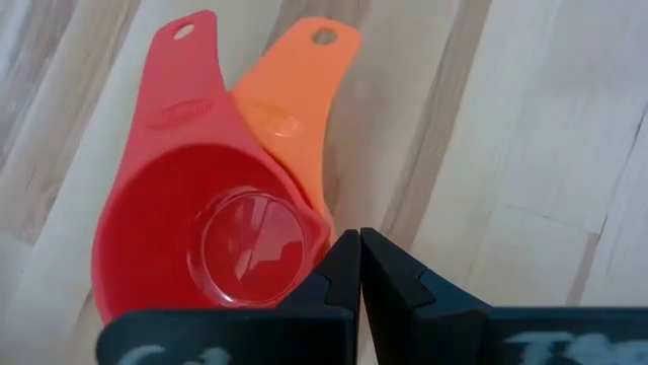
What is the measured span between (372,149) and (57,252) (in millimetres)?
202

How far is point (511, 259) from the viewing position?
0.550ft

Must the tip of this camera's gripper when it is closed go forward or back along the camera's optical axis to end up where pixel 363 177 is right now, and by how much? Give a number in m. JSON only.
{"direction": "forward", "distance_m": 0.071}

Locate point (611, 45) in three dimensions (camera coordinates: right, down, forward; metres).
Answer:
(0.152, -0.075, 0.174)

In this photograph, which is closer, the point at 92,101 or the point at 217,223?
the point at 217,223

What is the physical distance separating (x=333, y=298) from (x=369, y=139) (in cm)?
13.2

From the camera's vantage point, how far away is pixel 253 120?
123 mm

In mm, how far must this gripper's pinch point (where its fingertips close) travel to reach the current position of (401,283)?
42

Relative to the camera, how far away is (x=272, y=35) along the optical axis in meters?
0.192

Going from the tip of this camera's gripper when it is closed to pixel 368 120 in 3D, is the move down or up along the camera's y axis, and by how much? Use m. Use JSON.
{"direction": "up", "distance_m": 0.056}

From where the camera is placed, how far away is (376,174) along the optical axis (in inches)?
7.11

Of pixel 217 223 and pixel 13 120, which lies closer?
pixel 217 223

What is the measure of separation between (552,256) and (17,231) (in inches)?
12.27

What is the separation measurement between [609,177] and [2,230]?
1.155 feet

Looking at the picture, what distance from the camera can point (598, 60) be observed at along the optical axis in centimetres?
17.3

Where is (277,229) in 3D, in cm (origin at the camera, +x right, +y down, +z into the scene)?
(-2.2, 2.0, 14.8)

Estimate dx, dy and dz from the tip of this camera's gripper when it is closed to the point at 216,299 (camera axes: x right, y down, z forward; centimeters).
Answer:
(-6.0, 3.2, 3.8)

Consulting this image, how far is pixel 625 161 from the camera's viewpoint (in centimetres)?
16.6

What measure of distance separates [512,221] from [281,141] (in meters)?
0.128

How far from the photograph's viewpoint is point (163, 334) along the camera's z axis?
35 millimetres

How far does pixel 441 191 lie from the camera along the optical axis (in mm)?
176

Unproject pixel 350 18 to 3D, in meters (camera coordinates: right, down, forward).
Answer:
(0.014, -0.097, 0.190)

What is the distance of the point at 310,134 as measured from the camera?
0.402ft

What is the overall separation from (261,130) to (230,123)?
1.2 centimetres
